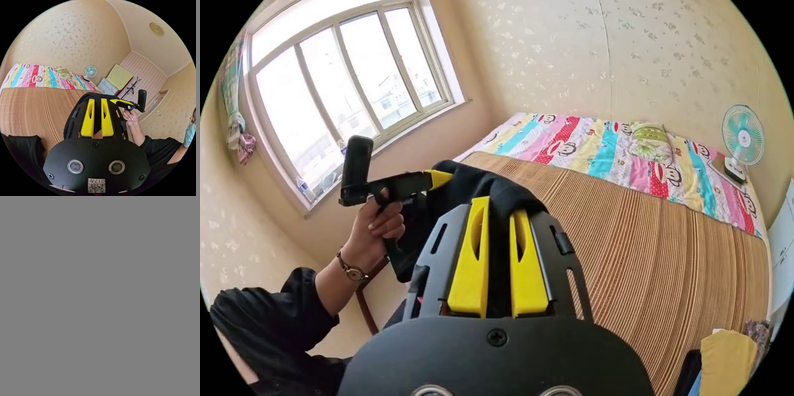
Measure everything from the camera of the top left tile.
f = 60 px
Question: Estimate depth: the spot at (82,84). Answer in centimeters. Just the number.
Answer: 118.2

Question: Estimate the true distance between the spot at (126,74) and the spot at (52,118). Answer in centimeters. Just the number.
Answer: 243.5

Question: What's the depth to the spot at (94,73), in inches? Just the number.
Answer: 56.8

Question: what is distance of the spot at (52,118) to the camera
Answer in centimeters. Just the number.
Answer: 35.4

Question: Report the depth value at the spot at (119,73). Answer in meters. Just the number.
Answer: 2.082

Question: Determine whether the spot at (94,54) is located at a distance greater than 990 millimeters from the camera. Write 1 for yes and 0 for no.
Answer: 1

